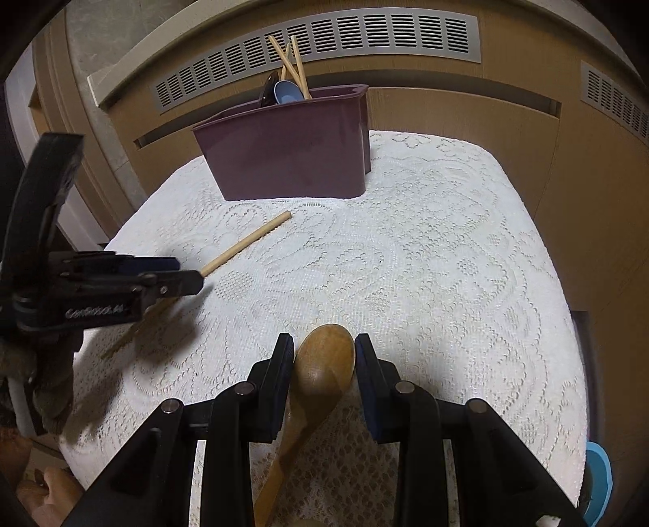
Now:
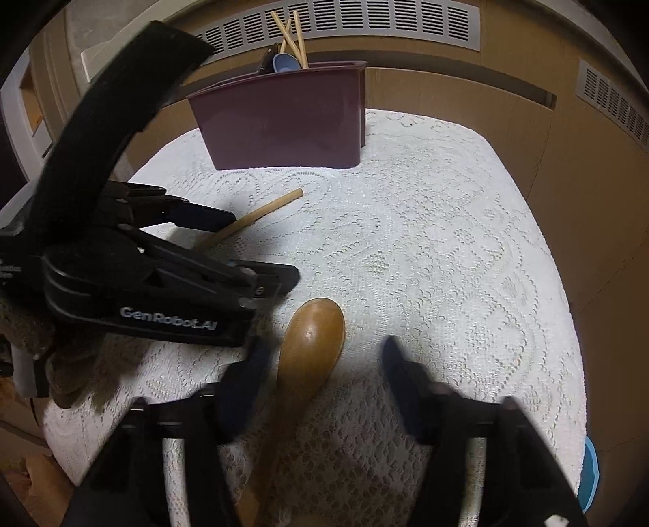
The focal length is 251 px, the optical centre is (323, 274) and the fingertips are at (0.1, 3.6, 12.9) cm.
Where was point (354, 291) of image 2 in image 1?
[356, 329]
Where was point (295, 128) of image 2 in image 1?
[298, 160]
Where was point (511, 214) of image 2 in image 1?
[517, 238]
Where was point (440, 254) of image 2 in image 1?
[442, 288]
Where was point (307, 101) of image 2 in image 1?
[308, 134]
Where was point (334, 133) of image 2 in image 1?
[337, 162]
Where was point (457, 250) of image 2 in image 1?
[460, 282]
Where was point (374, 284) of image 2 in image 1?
[375, 323]
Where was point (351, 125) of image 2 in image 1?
[353, 153]
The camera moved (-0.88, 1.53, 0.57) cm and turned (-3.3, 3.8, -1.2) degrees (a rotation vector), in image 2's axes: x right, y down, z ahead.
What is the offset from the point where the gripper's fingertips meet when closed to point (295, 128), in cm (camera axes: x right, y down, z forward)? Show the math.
In image 1: (298, 160)
Lens distortion: too large to triangulate
Depth by eye: about 20.6 cm
Right of the camera: about -2.6 cm
Down from the camera: about -13.8 cm
From the fingertips = (right, down, depth) - fingertips = (-2.6, -13.8, 20.6) - (0.1, 3.6, 12.9) = (-2.7, -17.4, 7.7) cm
If I closed now, would that point be between the fingertips? no
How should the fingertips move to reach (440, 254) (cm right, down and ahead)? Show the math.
In image 1: (442, 288)
Lens distortion: too large to triangulate
Depth by eye: about 15.6 cm
Right of the camera: about 7.9 cm
Down from the camera: about -1.4 cm
From the fingertips = (right, down, depth) - fingertips = (7.9, -1.4, 15.6) - (0.1, 3.6, 12.9) = (7.8, -5.0, 2.7) cm
If I closed now, would that point be between the fingertips? no
